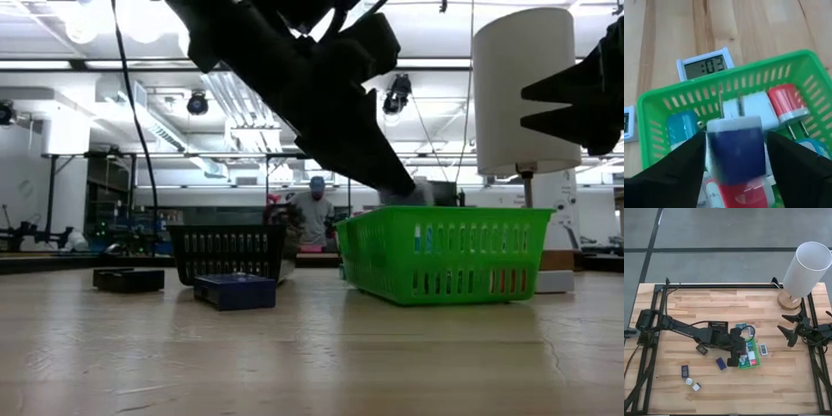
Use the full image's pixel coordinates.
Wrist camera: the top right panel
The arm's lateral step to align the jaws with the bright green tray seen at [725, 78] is 0.7 cm left.
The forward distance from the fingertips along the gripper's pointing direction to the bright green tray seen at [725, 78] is 5.8 cm.
